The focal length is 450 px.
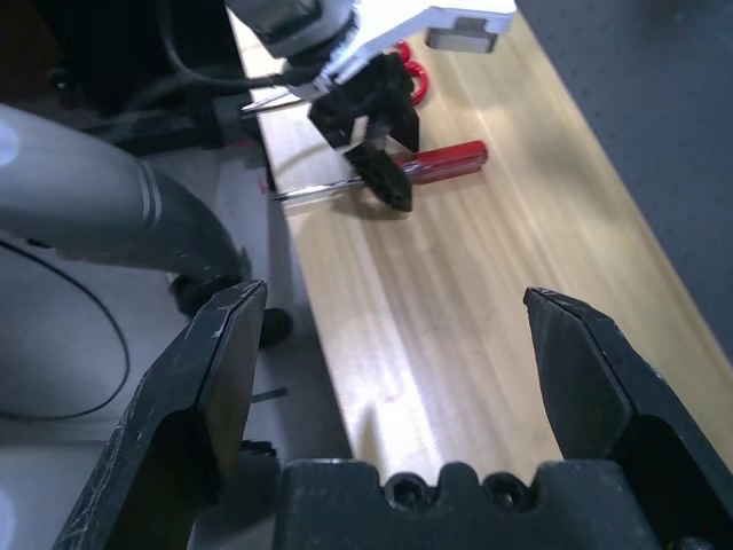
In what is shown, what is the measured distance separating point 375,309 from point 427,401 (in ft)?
0.239

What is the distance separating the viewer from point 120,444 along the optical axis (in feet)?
0.228

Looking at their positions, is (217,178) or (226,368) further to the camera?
(217,178)

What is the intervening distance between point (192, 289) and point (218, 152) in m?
0.629

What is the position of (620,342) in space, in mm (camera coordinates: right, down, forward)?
(55, 14, 93)

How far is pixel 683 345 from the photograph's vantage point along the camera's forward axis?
0.335 m

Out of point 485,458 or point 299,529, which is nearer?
point 299,529

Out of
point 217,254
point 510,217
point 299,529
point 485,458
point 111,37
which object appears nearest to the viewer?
point 299,529

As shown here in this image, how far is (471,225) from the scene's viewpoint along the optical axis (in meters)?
0.359

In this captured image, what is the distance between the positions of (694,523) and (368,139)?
27.2cm

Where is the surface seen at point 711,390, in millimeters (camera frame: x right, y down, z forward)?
(258, 83, 324)

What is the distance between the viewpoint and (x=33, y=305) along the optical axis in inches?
37.22

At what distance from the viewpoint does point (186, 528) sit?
80 millimetres

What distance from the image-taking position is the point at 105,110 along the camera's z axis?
1026mm

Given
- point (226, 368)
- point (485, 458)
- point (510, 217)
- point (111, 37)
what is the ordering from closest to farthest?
point (226, 368) → point (485, 458) → point (510, 217) → point (111, 37)

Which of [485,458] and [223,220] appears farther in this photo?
[223,220]

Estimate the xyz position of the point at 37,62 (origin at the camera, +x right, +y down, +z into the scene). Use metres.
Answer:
(-0.786, -0.527, 1.106)

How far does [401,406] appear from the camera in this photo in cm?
30.2

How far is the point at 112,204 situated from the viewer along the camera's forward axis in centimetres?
36.4

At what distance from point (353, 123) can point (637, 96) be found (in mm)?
238

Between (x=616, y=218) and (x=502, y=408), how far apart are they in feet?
0.639

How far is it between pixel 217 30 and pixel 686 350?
983 mm

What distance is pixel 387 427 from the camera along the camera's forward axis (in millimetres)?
297
